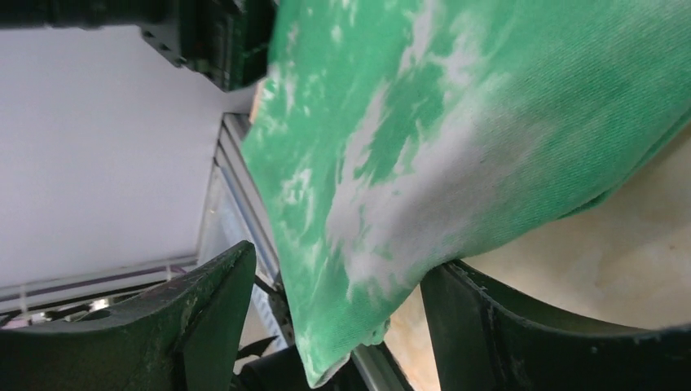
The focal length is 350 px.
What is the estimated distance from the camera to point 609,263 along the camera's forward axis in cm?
13.1

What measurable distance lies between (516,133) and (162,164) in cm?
43.6

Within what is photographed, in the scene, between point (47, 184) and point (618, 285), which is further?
point (47, 184)

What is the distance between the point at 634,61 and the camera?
96mm

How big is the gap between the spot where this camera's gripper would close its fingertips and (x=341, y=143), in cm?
6.4

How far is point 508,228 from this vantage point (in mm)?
118

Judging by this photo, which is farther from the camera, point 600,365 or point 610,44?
point 610,44

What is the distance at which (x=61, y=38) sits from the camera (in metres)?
0.301

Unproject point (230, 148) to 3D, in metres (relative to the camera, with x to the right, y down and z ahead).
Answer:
(-0.140, -0.059, 0.425)

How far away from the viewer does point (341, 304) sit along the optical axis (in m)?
0.154

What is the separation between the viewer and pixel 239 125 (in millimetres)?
421

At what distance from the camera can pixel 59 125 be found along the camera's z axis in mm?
348

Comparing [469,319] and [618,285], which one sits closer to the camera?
[469,319]

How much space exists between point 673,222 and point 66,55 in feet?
1.411

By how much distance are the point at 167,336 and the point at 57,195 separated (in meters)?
0.438

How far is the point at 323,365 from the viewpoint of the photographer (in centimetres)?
16.0

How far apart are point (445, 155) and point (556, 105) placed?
0.037 meters

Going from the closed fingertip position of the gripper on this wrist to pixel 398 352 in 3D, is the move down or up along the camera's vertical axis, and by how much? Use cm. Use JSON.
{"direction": "down", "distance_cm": 8.1}

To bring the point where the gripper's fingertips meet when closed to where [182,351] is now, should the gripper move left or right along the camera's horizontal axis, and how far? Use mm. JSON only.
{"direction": "left", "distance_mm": 34}

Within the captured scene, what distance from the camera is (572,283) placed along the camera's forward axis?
0.142m

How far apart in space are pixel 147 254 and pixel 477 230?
1.792 ft

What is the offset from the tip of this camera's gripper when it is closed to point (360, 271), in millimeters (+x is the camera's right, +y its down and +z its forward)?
(10, 10, -1)

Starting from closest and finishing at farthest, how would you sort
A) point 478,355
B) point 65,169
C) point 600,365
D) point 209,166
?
point 600,365
point 478,355
point 65,169
point 209,166

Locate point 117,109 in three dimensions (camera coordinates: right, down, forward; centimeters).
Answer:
(-23.9, -9.3, 36.5)

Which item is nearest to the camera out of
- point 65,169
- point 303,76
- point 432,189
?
point 432,189

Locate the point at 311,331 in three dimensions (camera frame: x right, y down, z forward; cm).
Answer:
(-1.6, 6.4, 16.7)

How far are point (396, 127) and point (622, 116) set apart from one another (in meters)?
0.079
